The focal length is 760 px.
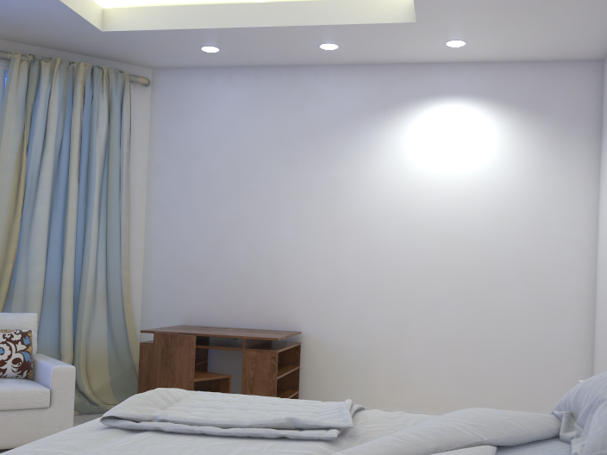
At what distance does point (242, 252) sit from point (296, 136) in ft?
3.01

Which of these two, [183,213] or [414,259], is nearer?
[414,259]

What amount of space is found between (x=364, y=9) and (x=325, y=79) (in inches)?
36.7

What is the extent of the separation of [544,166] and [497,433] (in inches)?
134

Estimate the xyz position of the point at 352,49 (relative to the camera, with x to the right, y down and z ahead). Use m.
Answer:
(0.32, -1.17, 5.12)

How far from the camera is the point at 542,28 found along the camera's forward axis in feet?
15.1

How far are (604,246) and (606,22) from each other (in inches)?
53.0

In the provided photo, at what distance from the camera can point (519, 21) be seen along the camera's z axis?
4488 millimetres

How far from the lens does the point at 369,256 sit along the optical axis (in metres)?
5.34

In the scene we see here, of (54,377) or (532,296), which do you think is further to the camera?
(532,296)

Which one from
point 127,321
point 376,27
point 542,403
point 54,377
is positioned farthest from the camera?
point 127,321

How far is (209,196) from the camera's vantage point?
5594 mm

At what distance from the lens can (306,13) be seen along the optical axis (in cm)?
469

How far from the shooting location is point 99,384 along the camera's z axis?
529 cm

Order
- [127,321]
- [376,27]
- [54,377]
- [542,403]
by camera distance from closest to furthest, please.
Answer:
[54,377] < [376,27] < [542,403] < [127,321]

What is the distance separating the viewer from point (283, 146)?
5.52 metres

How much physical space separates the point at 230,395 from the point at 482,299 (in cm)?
290

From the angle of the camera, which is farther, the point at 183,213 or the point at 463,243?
the point at 183,213

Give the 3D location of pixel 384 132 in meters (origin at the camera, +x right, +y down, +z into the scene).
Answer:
(0.57, -0.66, 5.39)

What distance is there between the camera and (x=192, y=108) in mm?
5671

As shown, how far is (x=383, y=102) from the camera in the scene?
17.7ft

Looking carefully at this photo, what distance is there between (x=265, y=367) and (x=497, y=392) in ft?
5.34

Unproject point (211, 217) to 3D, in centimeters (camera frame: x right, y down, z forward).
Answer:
(-67, -7, 558)
